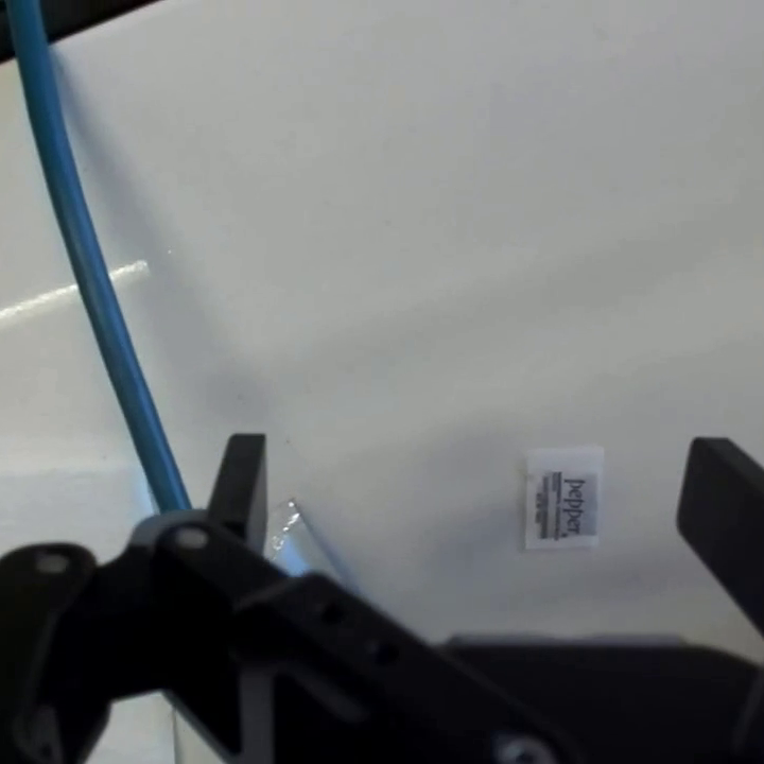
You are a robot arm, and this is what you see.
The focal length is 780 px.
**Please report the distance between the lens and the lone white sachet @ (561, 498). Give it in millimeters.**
approximately 263 mm

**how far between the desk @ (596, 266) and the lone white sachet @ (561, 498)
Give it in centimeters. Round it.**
approximately 8 cm

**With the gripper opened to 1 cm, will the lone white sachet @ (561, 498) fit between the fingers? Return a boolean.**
false

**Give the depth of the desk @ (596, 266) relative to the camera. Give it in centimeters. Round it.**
approximately 23 cm

